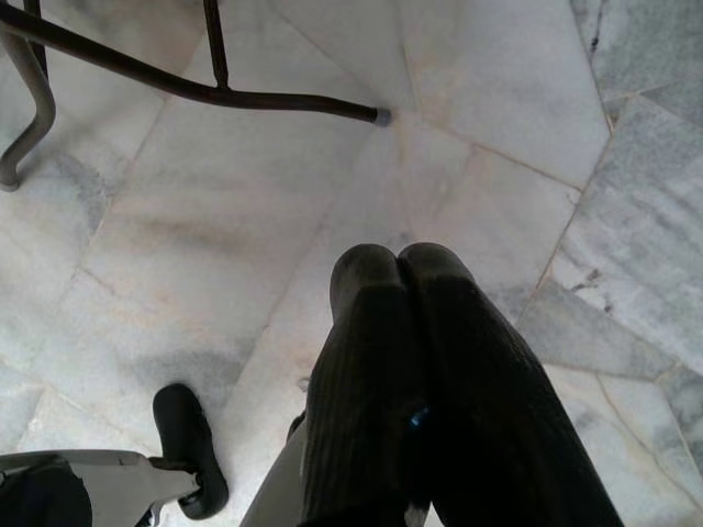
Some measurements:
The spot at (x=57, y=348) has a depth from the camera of 68.4 cm.
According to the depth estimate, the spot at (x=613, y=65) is 65.5 cm from the camera.
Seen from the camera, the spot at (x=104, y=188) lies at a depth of 69.7 cm.
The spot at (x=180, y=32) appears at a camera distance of 71.1 cm.
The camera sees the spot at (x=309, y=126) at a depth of 67.7 cm.
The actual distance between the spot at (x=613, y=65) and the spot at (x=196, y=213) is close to 66.7 cm.
